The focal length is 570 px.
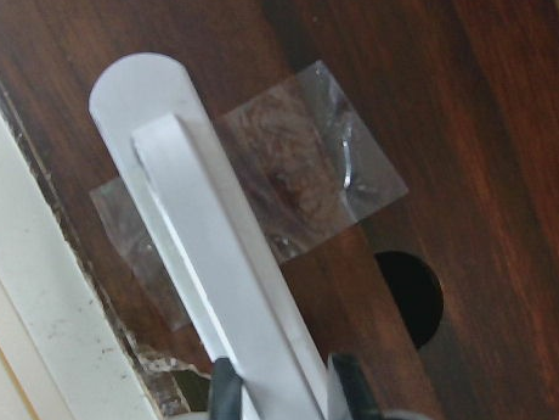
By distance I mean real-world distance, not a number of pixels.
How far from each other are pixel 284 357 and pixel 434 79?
112 mm

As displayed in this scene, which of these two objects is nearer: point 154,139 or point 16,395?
point 154,139

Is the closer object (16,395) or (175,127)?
(175,127)

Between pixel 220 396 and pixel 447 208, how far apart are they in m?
0.114

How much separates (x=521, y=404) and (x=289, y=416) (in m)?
0.113

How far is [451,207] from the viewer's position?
206 millimetres

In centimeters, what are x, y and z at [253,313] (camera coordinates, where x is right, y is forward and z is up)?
(-0.7, 14.7, -2.7)

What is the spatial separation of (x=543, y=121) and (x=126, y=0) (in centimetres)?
15.0

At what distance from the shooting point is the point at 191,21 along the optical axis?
7.40 inches

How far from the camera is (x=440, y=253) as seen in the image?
20.7cm

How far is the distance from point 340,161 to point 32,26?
11.0 centimetres

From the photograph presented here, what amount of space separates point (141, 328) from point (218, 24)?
105mm

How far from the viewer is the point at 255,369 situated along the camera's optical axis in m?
0.147

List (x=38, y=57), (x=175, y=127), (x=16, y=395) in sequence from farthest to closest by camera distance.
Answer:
(x=16, y=395) > (x=38, y=57) > (x=175, y=127)

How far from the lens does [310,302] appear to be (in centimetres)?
19.8

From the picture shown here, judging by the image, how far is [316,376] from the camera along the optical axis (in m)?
0.162

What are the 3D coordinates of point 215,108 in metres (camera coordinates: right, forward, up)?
(-0.021, 0.190, 0.033)

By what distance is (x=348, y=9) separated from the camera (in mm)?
195

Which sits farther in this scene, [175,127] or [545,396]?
[545,396]

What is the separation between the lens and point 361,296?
0.202 meters

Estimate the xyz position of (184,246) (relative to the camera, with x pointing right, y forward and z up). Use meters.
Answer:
(-0.025, 0.145, -0.009)

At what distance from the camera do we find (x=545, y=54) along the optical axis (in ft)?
0.678

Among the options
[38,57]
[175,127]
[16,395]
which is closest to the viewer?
[175,127]
